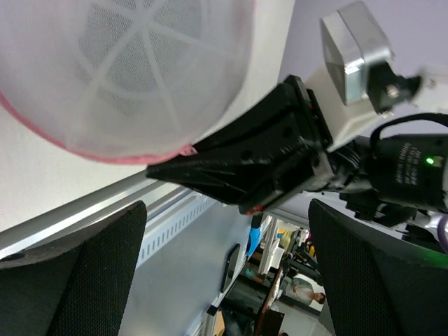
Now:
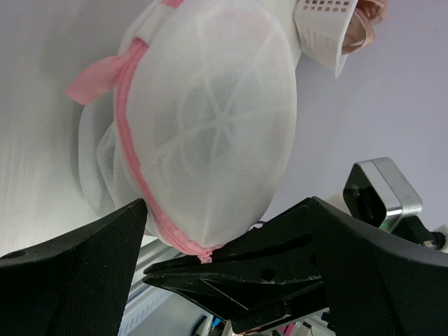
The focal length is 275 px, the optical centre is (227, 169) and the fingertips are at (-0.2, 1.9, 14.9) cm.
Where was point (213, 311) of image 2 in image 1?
[221, 198]
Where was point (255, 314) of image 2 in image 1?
[254, 195]
